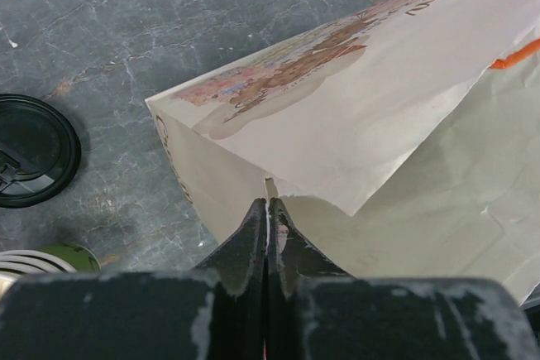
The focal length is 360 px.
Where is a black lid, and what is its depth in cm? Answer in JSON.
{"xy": [10, 149], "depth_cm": 29.9}
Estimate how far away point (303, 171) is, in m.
0.121
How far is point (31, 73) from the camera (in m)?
0.330
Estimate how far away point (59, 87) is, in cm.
33.6
